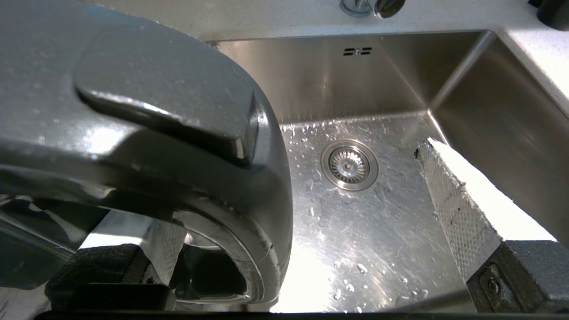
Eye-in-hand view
Along the camera's viewing axis, the spot at pixel column 424, row 53 is 51.6 centimeters out.
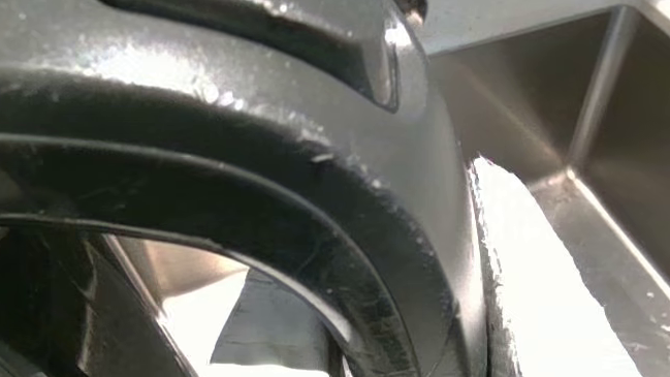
Along the camera's viewing axis, the spot at pixel column 452, row 50 is 57.5 centimeters out.
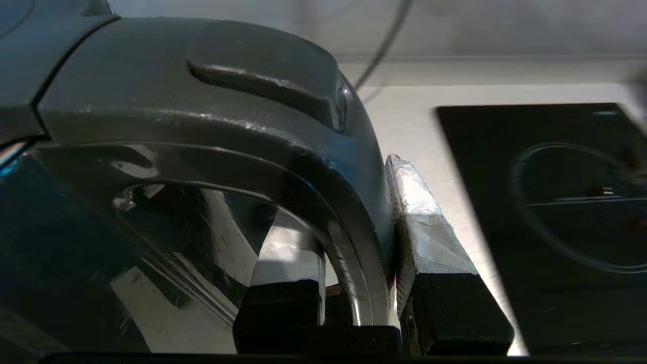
Along the camera's viewing axis, the spot at pixel column 469, row 135 is 48.7 centimeters out.
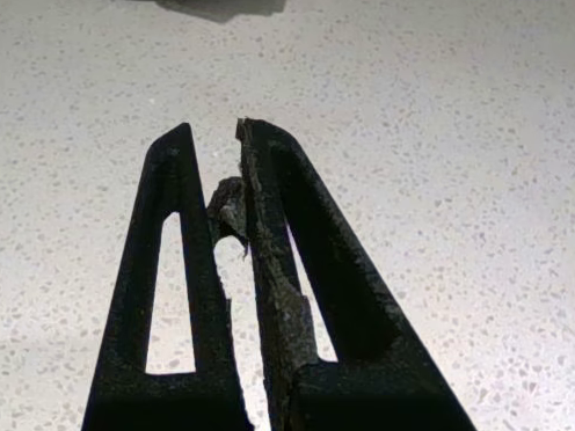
Along the camera's viewing axis, the spot at pixel column 50, row 297 is 34.3 centimeters out.
